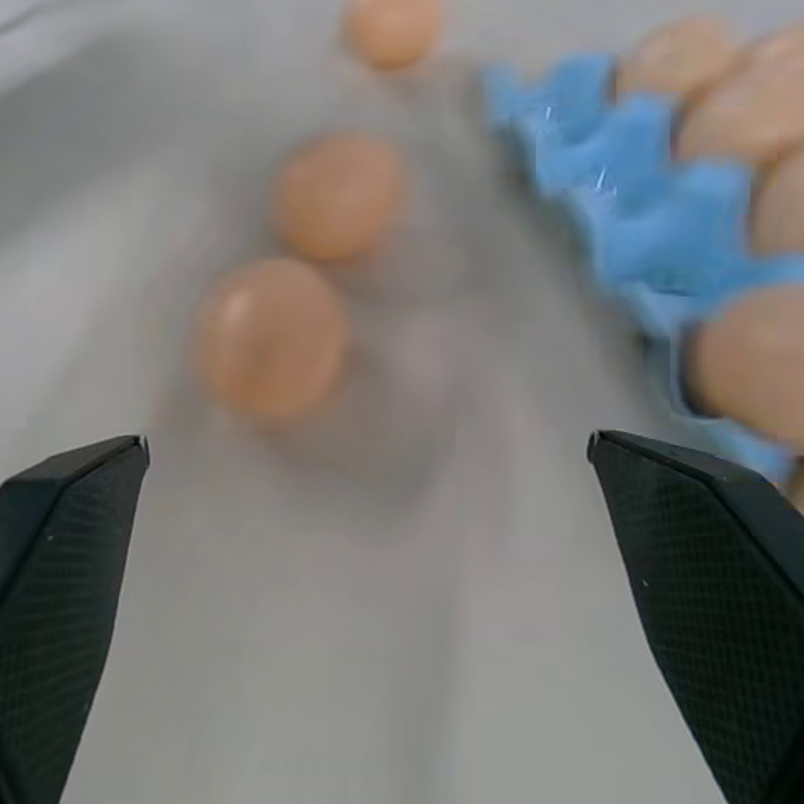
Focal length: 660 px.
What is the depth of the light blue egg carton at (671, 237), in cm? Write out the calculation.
True size ~ 5.8 cm
Endpoints: (613, 297), (743, 166)
Size in pixels = sqrt((743 - 613)**2 + (297 - 166)**2) = 185 px
Distance = focal length * true size / size in pixels = 660 * 5.8 / 185 = 20.7 cm
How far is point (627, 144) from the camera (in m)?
0.23
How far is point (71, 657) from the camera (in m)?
0.07
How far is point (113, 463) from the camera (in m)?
0.09
